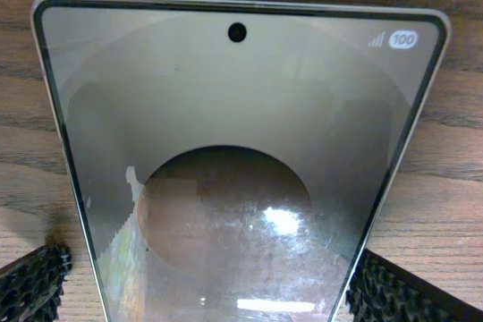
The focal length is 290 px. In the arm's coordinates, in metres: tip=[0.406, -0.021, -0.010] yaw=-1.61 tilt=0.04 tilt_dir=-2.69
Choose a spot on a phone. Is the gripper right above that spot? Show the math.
Phone: pixel (237, 105)
Going straight down, the gripper lands at: (209, 264)
Offset right in the picture: about 0.006 m
Offset up in the picture: about 0.056 m
Picture right, in the arm's axes = (cos(yaw), sin(yaw)) = (cos(-1.61), sin(-1.61)) = (-0.039, -0.999)
Picture up, in the arm's axes = (-sin(yaw), cos(yaw)) = (0.999, -0.039)
Move = offset right * picture right + offset up * picture up = 0.006 * (-0.039, -0.999) + 0.056 * (0.999, -0.039) = (0.056, -0.008) m
Target = tip + move = (0.406, -0.021) + (0.056, -0.008) = (0.462, -0.029) m
Distance to move = sqrt(0.056^2 + (-0.008)^2) = 0.057 m
Lined up (within 0.02 m)? 0.057 >= 0.02, so no
